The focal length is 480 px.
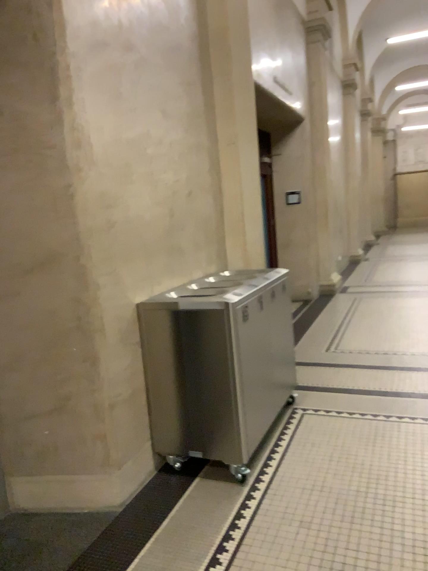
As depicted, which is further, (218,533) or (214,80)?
(214,80)

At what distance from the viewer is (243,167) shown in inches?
157

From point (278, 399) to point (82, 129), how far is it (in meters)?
2.07

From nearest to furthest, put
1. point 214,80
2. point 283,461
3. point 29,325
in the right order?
point 29,325
point 283,461
point 214,80

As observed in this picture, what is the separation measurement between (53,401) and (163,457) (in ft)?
2.57

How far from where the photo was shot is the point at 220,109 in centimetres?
376

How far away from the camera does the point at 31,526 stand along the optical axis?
7.85ft

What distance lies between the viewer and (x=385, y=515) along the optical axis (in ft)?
7.30

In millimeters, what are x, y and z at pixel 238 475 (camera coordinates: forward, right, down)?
(2629, 130, 1050)

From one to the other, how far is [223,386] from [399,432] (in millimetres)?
1261

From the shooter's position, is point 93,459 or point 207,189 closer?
point 93,459

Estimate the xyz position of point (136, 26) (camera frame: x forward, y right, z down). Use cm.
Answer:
(272, -45, -146)

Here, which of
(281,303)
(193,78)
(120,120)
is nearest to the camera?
(120,120)

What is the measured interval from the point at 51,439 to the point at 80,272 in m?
0.89

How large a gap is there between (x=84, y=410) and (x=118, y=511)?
543 millimetres

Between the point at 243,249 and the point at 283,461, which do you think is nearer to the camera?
the point at 283,461

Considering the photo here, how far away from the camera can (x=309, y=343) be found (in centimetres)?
495

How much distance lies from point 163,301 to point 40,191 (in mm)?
848

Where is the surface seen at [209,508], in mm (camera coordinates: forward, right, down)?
(2395, -27, 1124)

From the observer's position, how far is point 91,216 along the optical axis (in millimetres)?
2318

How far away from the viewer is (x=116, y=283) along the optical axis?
8.21 ft

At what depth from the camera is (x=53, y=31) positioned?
2.14 metres

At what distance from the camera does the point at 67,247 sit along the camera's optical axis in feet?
7.49
